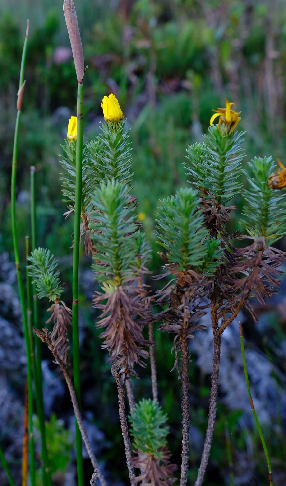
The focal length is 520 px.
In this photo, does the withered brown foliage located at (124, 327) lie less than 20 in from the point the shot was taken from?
yes
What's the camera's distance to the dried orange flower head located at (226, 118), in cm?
Somewhere near 29 cm.
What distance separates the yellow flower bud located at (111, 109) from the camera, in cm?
30 cm, roughly.
